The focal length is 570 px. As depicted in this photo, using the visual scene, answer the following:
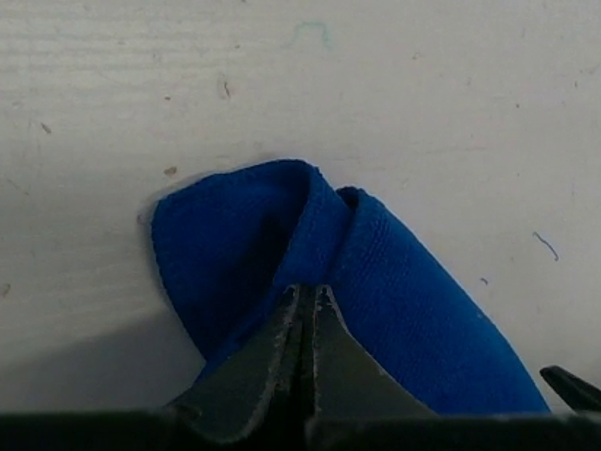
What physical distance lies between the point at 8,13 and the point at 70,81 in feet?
0.065

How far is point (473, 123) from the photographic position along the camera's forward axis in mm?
224

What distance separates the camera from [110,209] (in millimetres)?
153

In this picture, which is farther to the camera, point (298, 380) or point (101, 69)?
point (101, 69)

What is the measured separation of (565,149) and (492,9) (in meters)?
0.078

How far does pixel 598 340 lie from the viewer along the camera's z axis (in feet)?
0.943

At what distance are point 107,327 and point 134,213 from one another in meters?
0.031

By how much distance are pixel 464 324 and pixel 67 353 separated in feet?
0.352

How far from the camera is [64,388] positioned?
5.97 inches

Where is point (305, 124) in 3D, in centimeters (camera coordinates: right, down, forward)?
(0.2, -3.2, 18.2)

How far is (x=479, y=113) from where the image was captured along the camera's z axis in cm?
22.5

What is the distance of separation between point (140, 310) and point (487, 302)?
14.5cm

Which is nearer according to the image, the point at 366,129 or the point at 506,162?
the point at 366,129

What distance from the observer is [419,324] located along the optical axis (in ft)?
0.517

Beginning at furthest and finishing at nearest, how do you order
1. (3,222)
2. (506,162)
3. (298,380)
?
(506,162) > (3,222) > (298,380)

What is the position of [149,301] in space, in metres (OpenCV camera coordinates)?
(-0.041, 0.021, 0.161)

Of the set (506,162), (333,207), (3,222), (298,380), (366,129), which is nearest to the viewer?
(298,380)

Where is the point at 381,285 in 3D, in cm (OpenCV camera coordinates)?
(2.3, 1.6, 15.7)

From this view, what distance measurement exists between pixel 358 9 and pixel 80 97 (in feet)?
0.313

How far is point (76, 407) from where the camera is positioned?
0.154m

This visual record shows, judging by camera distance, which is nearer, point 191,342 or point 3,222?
point 3,222

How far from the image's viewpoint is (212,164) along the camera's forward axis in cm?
16.7

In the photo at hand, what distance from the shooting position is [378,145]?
0.199 meters
